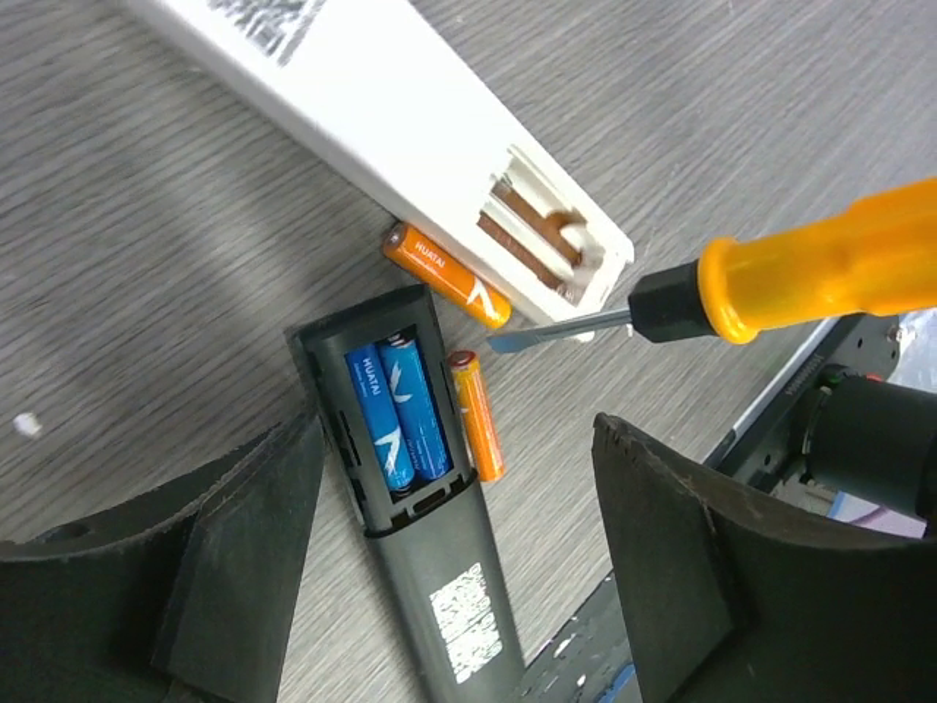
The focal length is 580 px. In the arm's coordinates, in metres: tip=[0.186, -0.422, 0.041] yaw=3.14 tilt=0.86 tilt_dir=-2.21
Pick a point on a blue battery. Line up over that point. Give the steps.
Blue battery: at (369, 381)
Where the gripper would land: (434, 413)
Gap right in the picture ≈ -0.018 m
Gap up in the picture ≈ 0.012 m
Picture right, in the arm's axes = (cos(yaw), sin(yaw)) = (cos(3.14), sin(3.14)) = (-1.000, 0.002)
Picture up, in the arm's axes = (-sin(yaw), cos(yaw)) = (-0.002, -1.000)
Move = gap right × picture right + gap up × picture up = -0.018 × (-1.000, 0.002) + 0.012 × (-0.002, -1.000) = (0.018, -0.012) m
New position = tip + move = (0.186, -0.422) + (0.018, -0.012) = (0.204, -0.434) m
Length of the move = √(0.018² + (-0.012)²) = 0.022 m
Lined up before the move (within 0.02 m)? 0.022 ≥ 0.02, so no
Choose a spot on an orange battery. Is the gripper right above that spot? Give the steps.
Orange battery: at (412, 249)
Where the gripper would land: (434, 413)
Gap right in the picture ≈ -0.004 m
Gap up in the picture ≈ 0.044 m
Picture right, in the arm's axes = (cos(yaw), sin(yaw)) = (cos(3.14), sin(3.14)) = (-1.000, 0.002)
Picture up, in the arm's axes = (-sin(yaw), cos(yaw)) = (-0.002, -1.000)
Move = gap right × picture right + gap up × picture up = -0.004 × (-1.000, 0.002) + 0.044 × (-0.002, -1.000) = (0.004, -0.044) m
New position = tip + move = (0.186, -0.422) + (0.004, -0.044) = (0.190, -0.466) m
Length of the move = √(0.004² + (-0.044)²) = 0.044 m
Lined up (within 0.02 m)? 0.044 ≥ 0.02, so no
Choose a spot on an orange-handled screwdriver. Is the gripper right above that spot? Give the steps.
Orange-handled screwdriver: at (867, 259)
Where the gripper would land: (434, 413)
Gap right in the picture ≈ 0.010 m
Gap up in the picture ≈ 0.046 m
Picture right, in the arm's axes = (cos(yaw), sin(yaw)) = (cos(3.14), sin(3.14)) = (-1.000, 0.002)
Picture up, in the arm's axes = (-sin(yaw), cos(yaw)) = (-0.002, -1.000)
Move = gap right × picture right + gap up × picture up = 0.010 × (-1.000, 0.002) + 0.046 × (-0.002, -1.000) = (-0.010, -0.046) m
New position = tip + move = (0.186, -0.422) + (-0.010, -0.046) = (0.176, -0.468) m
Length of the move = √((-0.010)² + (-0.046)²) = 0.047 m
Lined up (within 0.02 m)? 0.047 ≥ 0.02, so no
